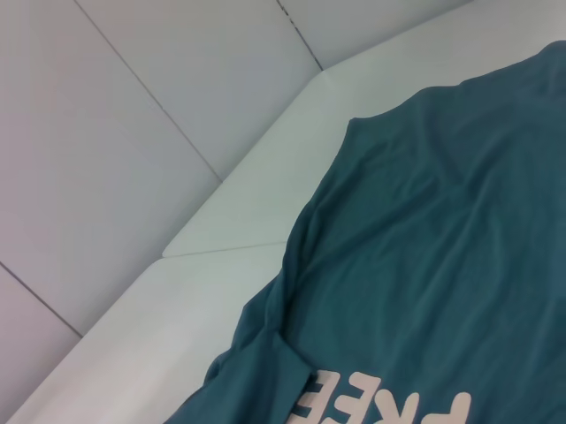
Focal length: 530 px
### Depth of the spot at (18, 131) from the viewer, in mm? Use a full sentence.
From where the picture was taken, the spot at (18, 131) is about 845 mm away.

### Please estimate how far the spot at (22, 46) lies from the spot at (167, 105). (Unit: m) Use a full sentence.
The distance of the spot at (22, 46) from the spot at (167, 105) is about 0.258 m.

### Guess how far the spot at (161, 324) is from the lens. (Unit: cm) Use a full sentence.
The distance between the lens and the spot at (161, 324) is 71.0 cm.

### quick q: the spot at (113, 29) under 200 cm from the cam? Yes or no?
Yes

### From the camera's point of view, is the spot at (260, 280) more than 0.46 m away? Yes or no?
Yes

